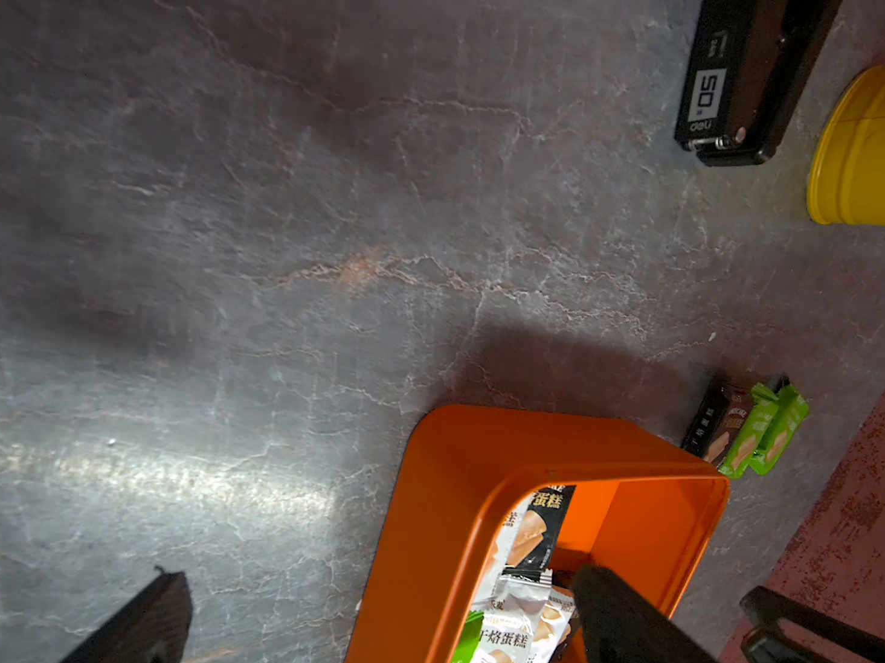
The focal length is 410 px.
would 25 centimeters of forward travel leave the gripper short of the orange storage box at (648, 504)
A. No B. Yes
A. No
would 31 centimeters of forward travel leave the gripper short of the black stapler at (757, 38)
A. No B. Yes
A. No
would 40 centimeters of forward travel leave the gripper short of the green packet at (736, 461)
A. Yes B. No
B. No
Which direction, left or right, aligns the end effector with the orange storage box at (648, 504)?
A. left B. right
B. right
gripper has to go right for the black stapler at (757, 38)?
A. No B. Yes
B. Yes
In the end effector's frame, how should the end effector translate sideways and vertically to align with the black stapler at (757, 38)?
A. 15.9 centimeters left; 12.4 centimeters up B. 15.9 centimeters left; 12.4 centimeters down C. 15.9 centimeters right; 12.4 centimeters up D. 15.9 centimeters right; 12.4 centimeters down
C. 15.9 centimeters right; 12.4 centimeters up
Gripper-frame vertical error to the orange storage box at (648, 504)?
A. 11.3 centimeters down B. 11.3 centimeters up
A. 11.3 centimeters down
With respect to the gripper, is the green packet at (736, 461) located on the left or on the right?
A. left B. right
B. right
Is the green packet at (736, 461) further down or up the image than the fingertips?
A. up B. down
A. up
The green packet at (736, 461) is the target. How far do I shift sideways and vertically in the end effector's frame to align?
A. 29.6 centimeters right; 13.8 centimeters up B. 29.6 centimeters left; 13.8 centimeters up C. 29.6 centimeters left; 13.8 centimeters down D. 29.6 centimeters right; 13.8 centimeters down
D. 29.6 centimeters right; 13.8 centimeters down
